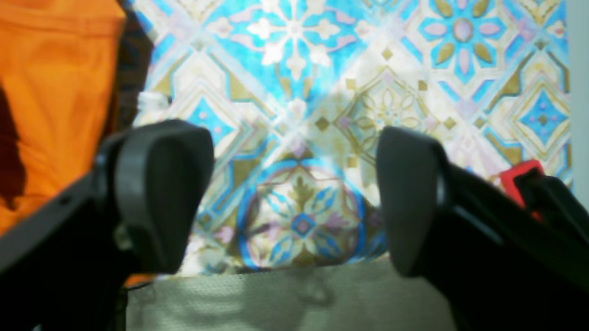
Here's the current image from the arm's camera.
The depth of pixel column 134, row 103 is 21.8 centimeters.
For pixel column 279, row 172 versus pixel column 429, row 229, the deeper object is pixel column 279, row 172.
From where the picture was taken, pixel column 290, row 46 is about 23.9 centimeters away.
